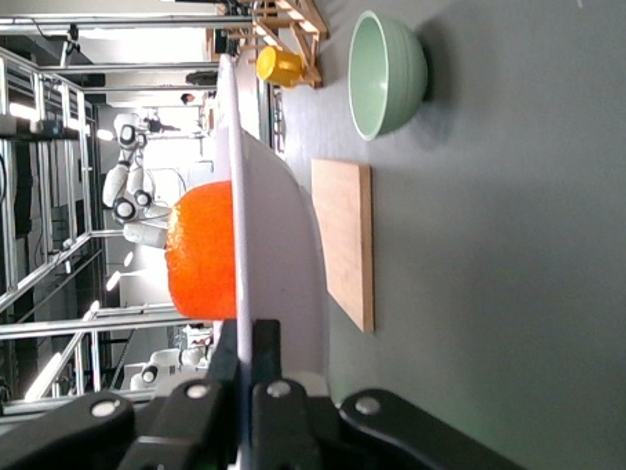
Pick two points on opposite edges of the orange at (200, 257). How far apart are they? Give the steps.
Physical size ≈ 5.4 cm
Edge pixels: (200, 186), (200, 319)
Size in the image = 319 - 186 = 133 px
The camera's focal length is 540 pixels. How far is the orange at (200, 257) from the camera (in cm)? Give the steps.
Depth = focal length × physical size / size in the image = 540 × 5.4 / 133 = 21.9 cm
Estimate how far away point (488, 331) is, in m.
0.45
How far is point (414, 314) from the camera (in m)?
0.61
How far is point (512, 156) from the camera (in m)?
0.40
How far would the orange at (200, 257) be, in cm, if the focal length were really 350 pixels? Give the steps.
Depth = focal length × physical size / size in the image = 350 × 5.4 / 133 = 14.2 cm
